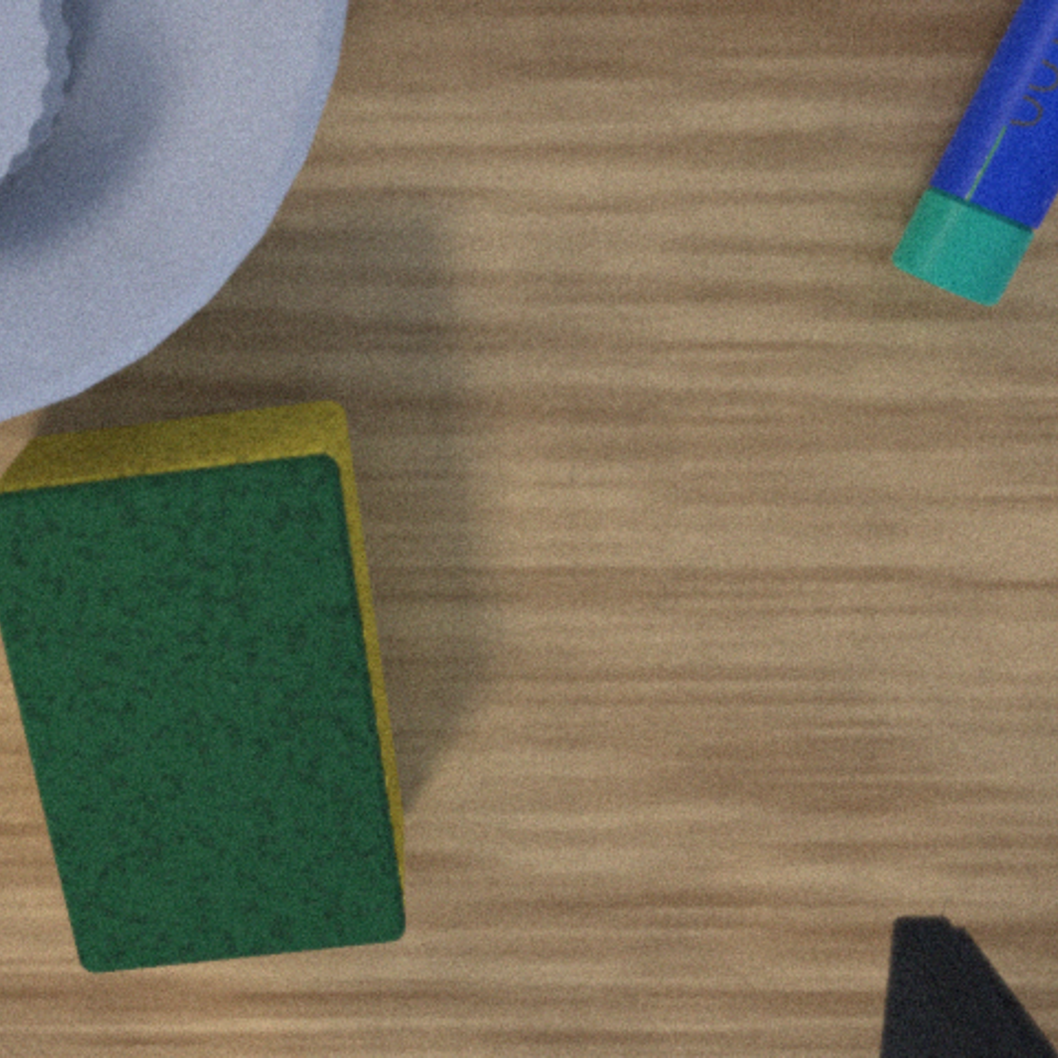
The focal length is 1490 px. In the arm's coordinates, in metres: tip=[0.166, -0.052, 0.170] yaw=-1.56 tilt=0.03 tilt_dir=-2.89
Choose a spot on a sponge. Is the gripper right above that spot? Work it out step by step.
Sponge: at (201, 684)
Spot straight below the gripper: (409, 561)
Error right in the picture ≈ -0.034 m
Error up in the picture ≈ -0.006 m
Picture right, in the arm's axes = (cos(yaw), sin(yaw)) = (cos(-1.56), sin(-1.56)) = (0.011, -1.000)
Picture up, in the arm's axes = (-sin(yaw), cos(yaw)) = (1.000, 0.011)
Move = error right * picture right + error up * picture up = -0.034 * (0.011, -1.000) + (-0.006) * (1.000, 0.011) = (-0.006, 0.034) m
New position = tip + move = (0.166, -0.052) + (-0.006, 0.034) = (0.160, -0.018) m
Distance to move = sqrt((-0.006)^2 + 0.034^2) = 0.035 m
Lined up (within 0.02 m)? 0.035 >= 0.02, so no
